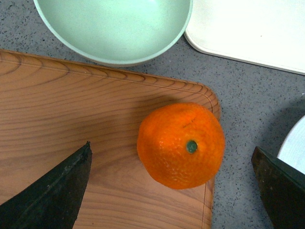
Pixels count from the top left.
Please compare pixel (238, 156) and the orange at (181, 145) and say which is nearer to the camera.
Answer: the orange at (181, 145)
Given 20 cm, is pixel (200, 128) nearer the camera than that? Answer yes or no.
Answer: yes
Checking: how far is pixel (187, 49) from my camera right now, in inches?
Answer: roughly 9.1 in
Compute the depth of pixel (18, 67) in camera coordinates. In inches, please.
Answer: roughly 7.2 in
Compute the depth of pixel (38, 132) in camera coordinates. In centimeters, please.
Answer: roughly 18.0 cm
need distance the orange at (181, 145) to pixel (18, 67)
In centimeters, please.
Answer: roughly 16.8 cm
